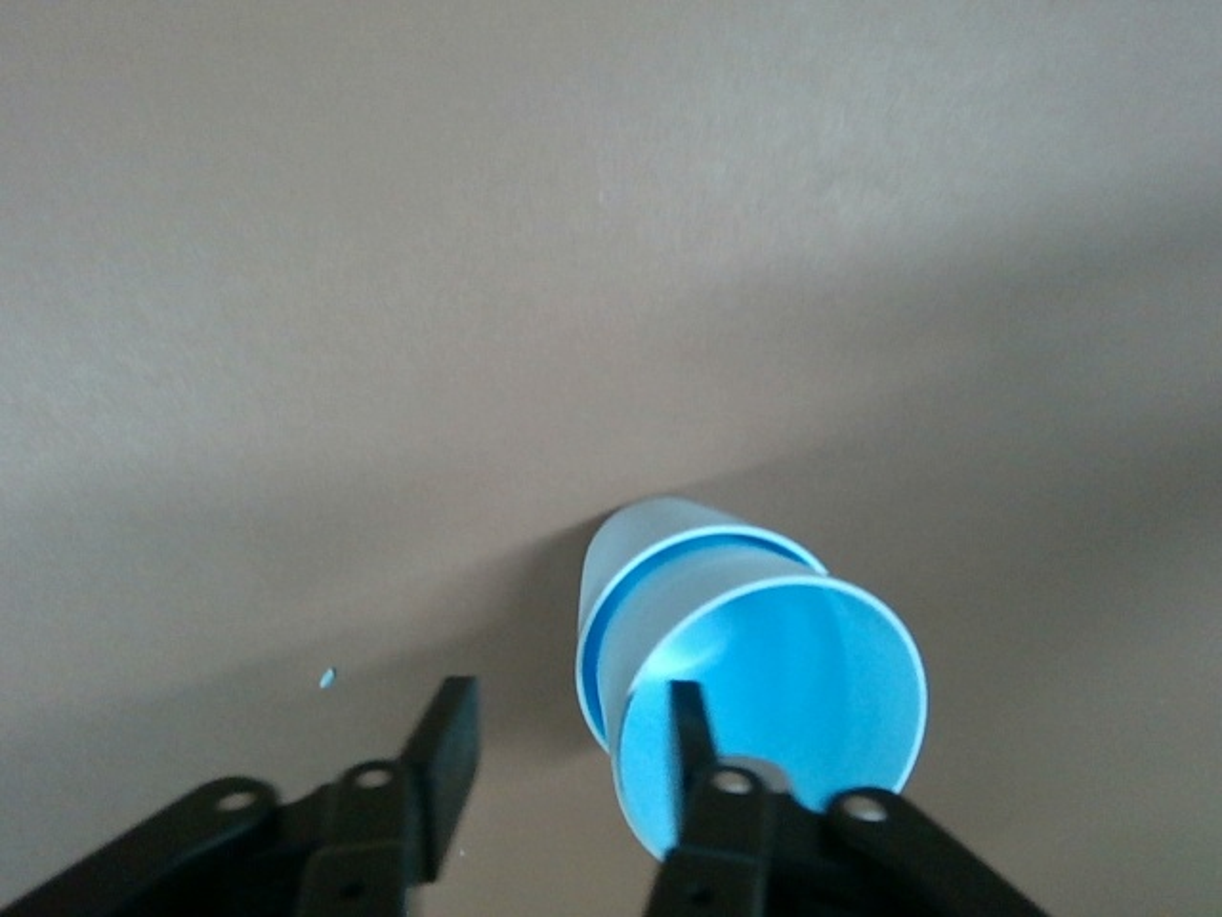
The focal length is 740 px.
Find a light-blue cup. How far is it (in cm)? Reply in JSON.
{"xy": [701, 597], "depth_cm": 16.6}
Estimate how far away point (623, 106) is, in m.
0.247
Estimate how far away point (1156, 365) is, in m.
0.291
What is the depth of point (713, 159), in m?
0.254
